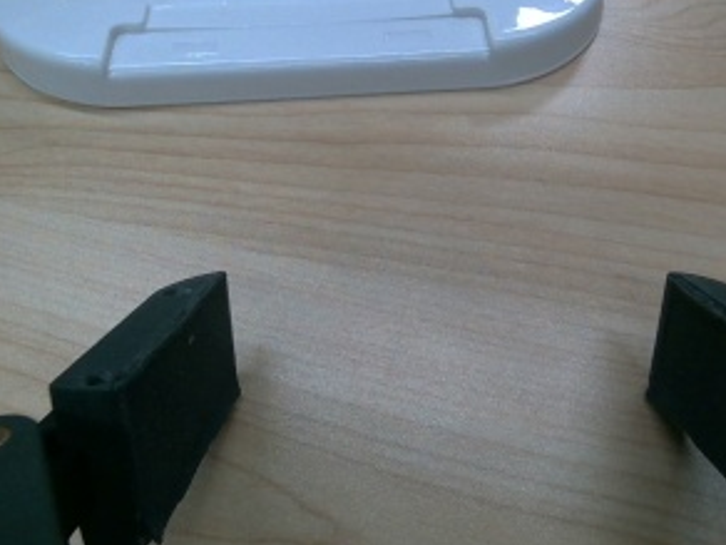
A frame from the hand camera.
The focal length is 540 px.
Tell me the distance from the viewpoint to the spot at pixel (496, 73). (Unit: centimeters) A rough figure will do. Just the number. 13
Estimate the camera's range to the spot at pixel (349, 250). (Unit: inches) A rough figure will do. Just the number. 5
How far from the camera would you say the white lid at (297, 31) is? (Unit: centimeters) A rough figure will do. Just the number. 14
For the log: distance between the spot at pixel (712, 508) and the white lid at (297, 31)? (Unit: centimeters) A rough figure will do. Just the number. 14
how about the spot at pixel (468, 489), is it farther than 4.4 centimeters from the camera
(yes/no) Yes.
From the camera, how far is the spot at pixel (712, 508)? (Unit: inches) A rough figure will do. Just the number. 3
